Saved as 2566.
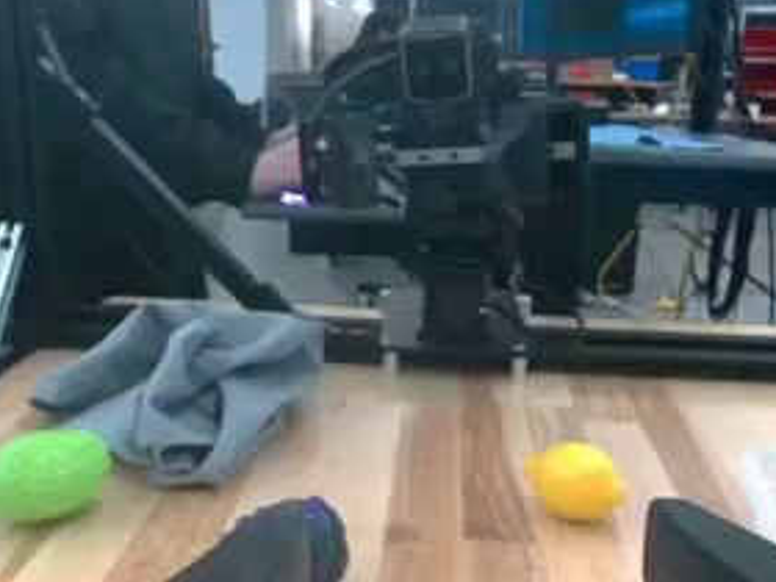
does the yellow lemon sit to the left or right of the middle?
Right.

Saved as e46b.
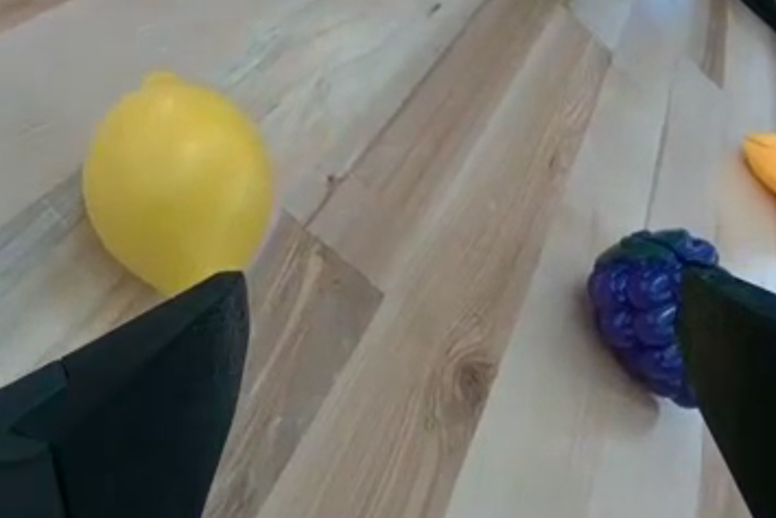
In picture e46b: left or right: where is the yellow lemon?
Left.

